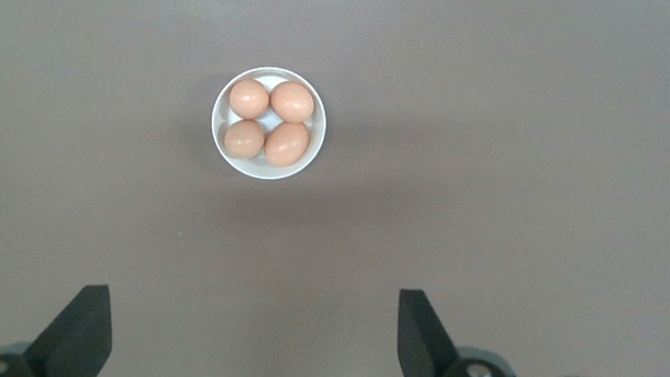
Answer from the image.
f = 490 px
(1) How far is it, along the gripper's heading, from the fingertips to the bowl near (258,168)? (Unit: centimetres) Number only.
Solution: 36.6
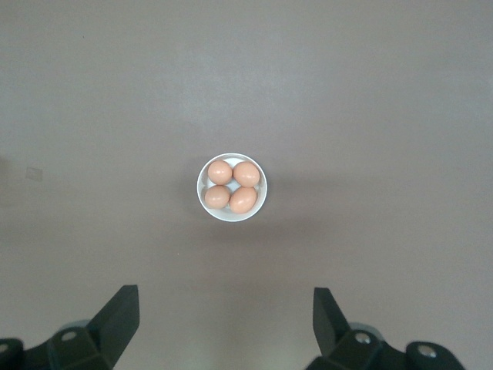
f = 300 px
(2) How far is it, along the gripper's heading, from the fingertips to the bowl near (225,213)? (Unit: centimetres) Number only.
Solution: 36.3
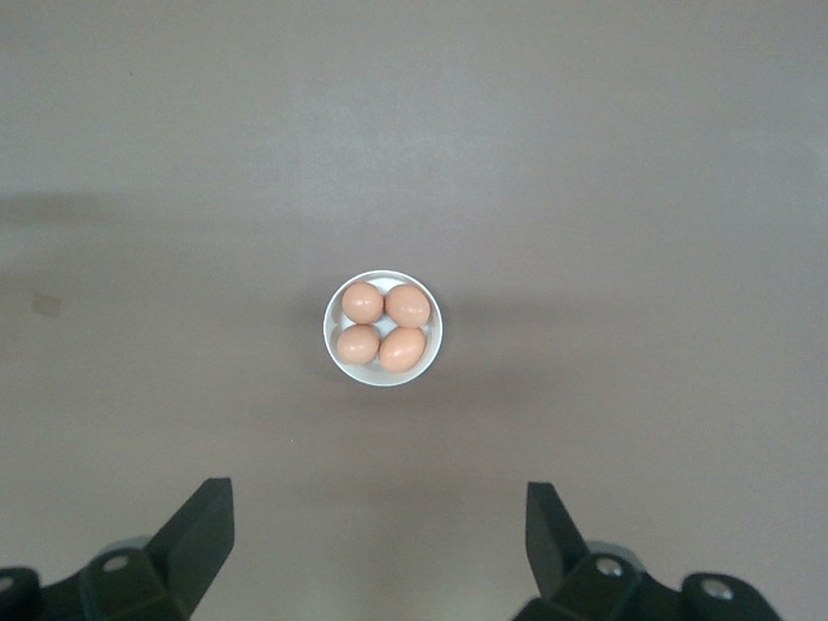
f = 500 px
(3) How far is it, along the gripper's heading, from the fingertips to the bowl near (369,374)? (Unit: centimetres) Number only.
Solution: 35.2
